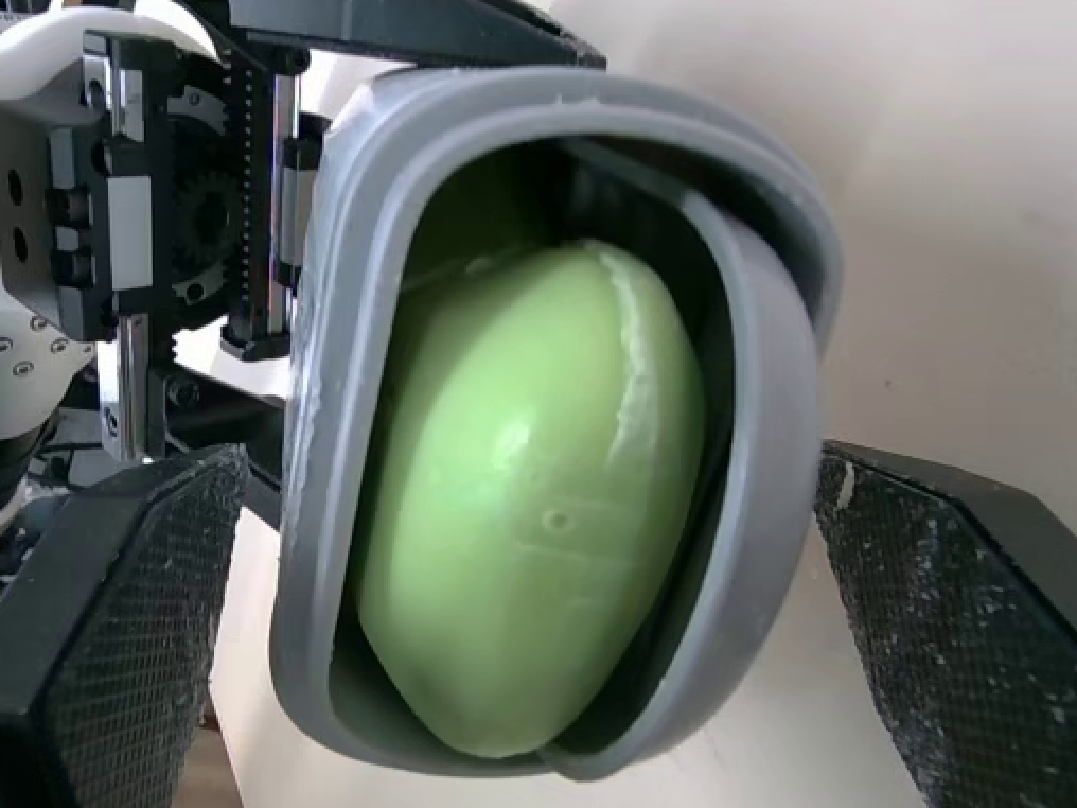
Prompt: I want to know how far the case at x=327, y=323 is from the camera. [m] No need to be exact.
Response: 0.07 m.

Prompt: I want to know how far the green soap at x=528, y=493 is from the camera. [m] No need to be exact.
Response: 0.06 m.

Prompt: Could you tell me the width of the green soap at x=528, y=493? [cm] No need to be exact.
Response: 3 cm.

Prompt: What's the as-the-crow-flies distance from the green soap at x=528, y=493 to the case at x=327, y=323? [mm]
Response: 22 mm.

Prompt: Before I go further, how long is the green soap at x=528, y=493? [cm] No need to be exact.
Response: 5 cm.

